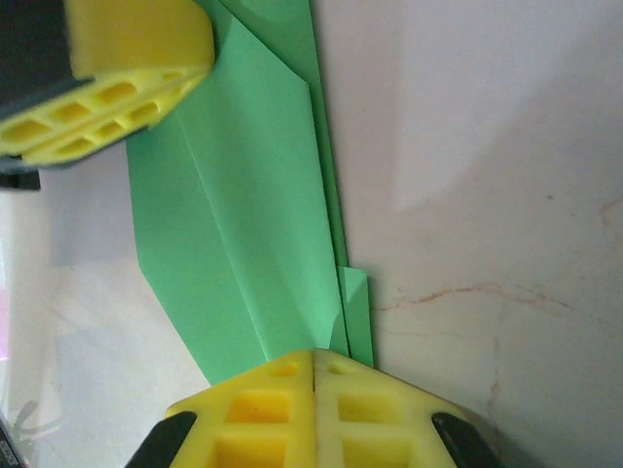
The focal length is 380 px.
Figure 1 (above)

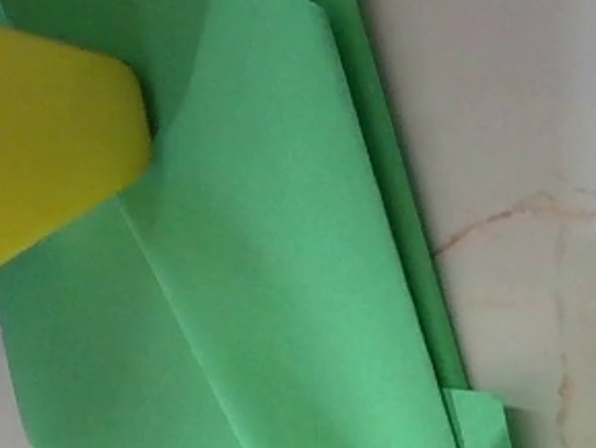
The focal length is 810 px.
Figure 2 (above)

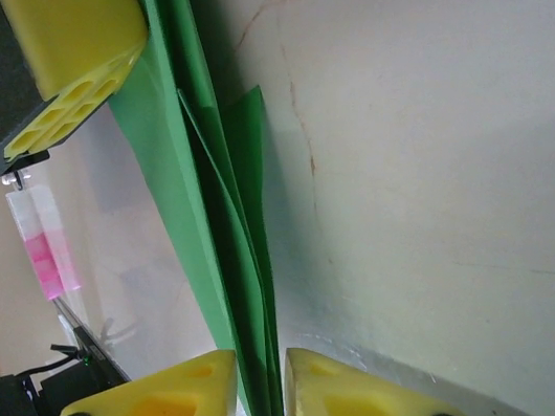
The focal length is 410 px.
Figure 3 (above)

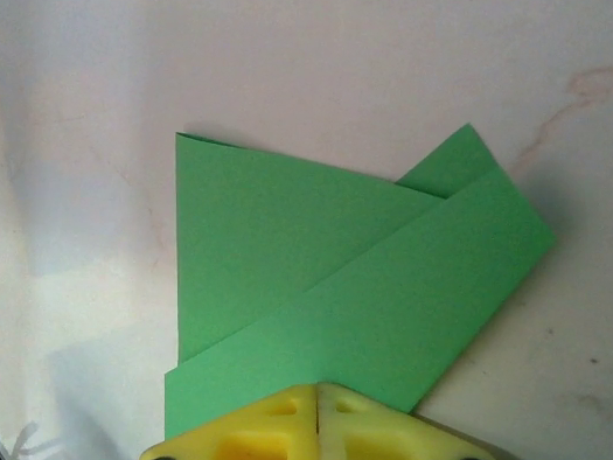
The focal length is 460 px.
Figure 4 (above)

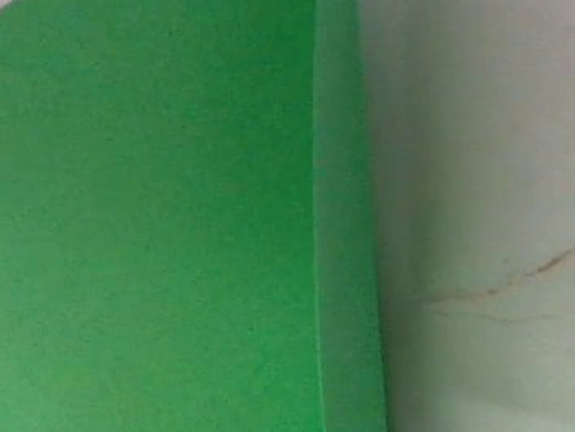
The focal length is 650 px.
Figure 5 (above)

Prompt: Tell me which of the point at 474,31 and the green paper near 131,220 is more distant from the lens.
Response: the green paper near 131,220

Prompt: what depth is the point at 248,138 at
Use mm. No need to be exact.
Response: ~105 millimeters

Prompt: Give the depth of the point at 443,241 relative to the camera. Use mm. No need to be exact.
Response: ~97 millimeters

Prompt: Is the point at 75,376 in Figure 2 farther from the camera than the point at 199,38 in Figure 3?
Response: yep

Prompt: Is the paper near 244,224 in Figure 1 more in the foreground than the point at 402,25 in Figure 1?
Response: nope

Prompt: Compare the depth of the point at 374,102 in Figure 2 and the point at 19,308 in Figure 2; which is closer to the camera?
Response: the point at 374,102 in Figure 2

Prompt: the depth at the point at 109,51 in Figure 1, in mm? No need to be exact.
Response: ~81 millimeters

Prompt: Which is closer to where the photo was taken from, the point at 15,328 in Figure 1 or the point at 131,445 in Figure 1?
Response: the point at 131,445 in Figure 1

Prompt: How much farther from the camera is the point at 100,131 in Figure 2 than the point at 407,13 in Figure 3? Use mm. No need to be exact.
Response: 41 millimeters

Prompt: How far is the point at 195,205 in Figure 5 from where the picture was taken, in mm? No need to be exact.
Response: ~109 millimeters

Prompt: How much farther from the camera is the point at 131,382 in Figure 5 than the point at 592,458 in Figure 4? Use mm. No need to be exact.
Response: 60 millimeters

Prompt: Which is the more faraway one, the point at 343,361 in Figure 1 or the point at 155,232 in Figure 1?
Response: the point at 155,232 in Figure 1

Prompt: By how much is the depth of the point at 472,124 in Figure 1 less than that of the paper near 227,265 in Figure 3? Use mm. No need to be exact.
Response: 36 millimeters

